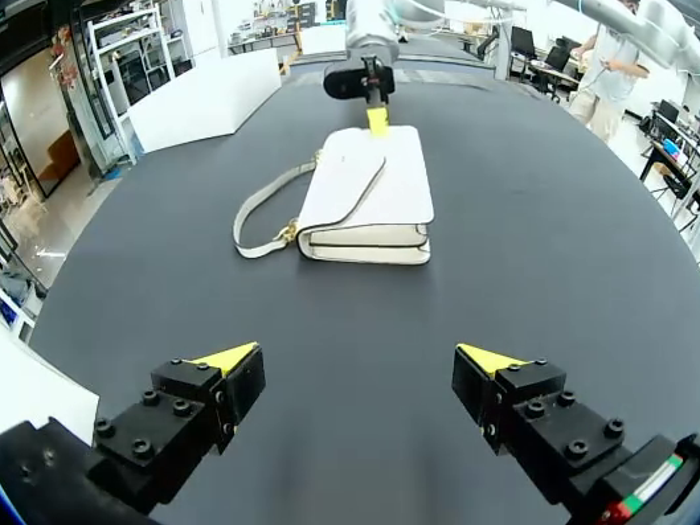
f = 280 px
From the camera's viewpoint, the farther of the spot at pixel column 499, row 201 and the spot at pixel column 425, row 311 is the spot at pixel column 499, row 201.
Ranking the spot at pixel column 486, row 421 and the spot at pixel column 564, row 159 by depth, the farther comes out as the spot at pixel column 564, row 159.
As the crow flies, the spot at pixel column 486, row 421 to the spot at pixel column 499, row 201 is 35.4 cm.
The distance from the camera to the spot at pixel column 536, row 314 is 24.2 cm.
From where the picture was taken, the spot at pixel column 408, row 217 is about 25.5 cm away.
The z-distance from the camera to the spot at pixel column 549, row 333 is 22.6 cm.
